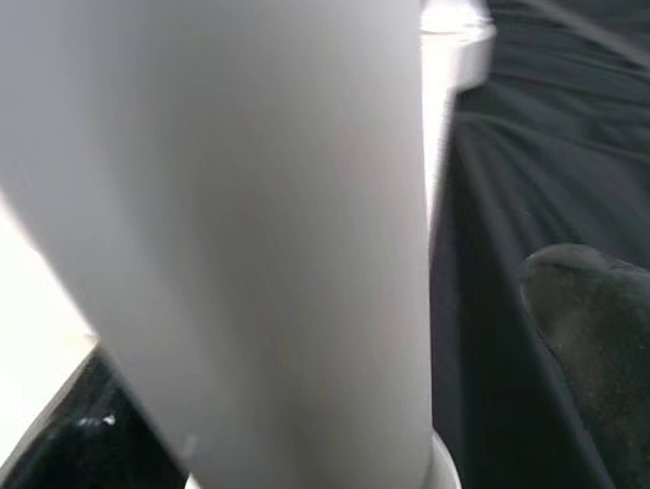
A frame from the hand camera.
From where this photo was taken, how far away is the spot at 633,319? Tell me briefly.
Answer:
Estimated at 6.8 cm.
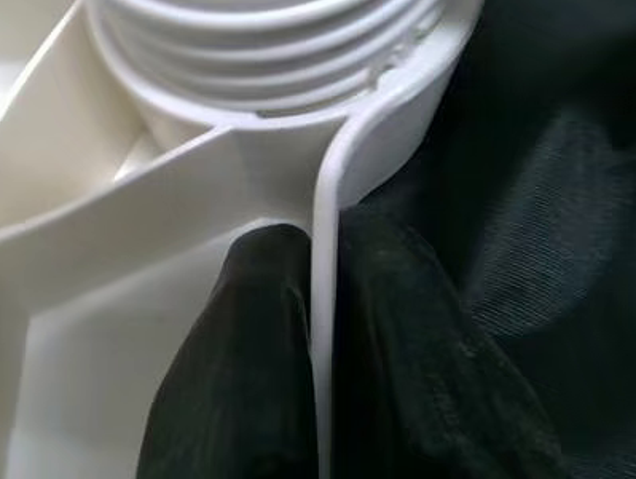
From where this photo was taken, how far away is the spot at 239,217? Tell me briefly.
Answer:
Estimated at 11.4 cm.
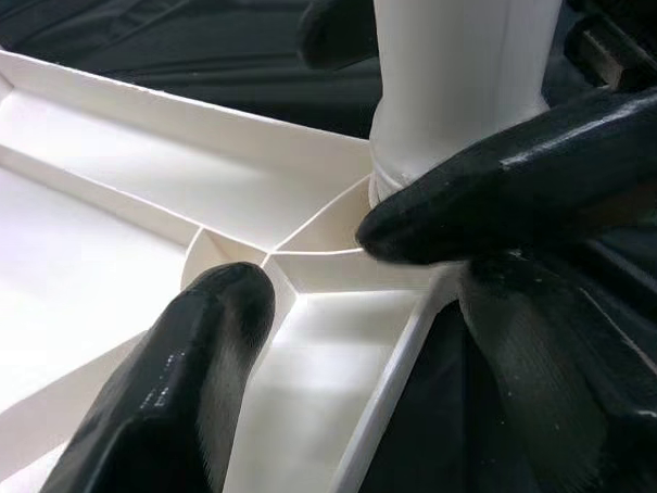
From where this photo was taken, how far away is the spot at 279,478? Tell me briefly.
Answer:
Estimated at 12.2 cm.
